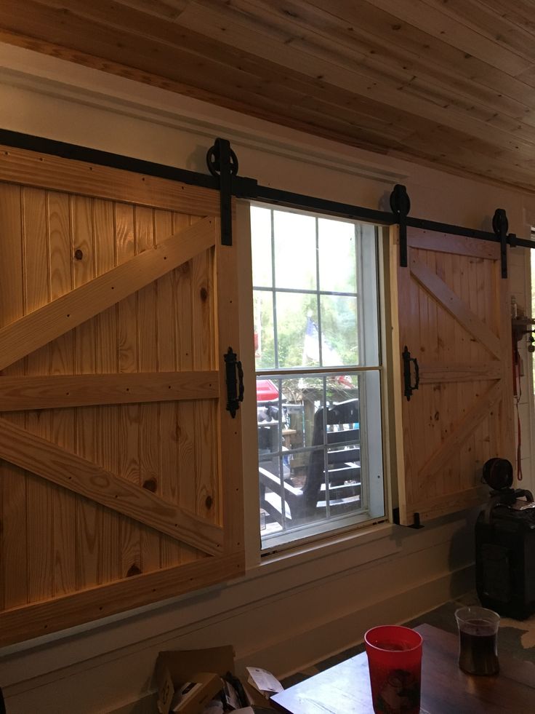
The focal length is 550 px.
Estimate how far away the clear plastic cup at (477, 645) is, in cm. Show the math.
Edge pixels: (477, 606), (477, 676)
Actual size ~ 17.2 cm
Size in the image = 676 - 606 = 70 px
Distance = focal length * actual size / size in the image = 550 * 17.2 / 70 = 135.1 cm
